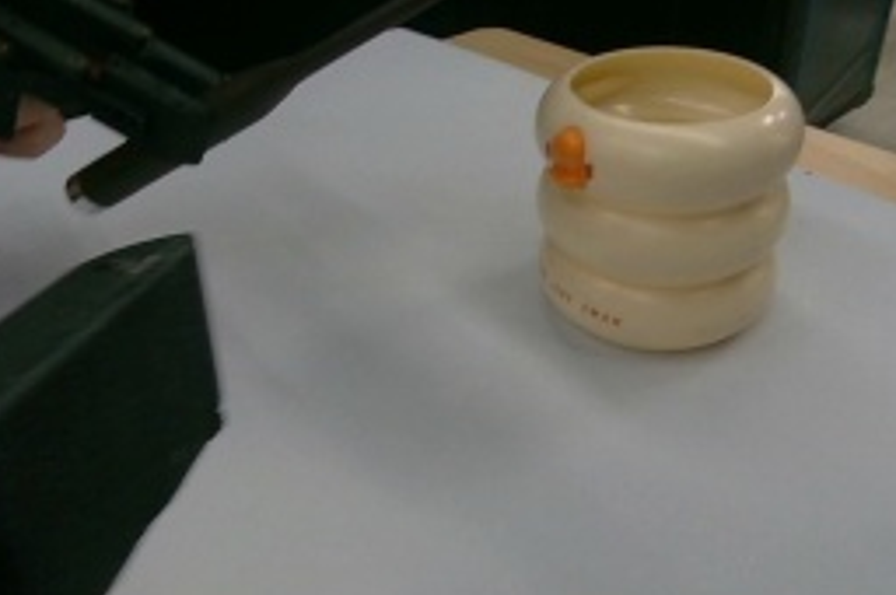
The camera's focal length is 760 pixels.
Looking at this photo, what's the depth of the cup? Use centimetres. A rough figure will do.

Around 27 centimeters

Let me know whether the cup exceeds 4 centimeters in width. True or false?

True

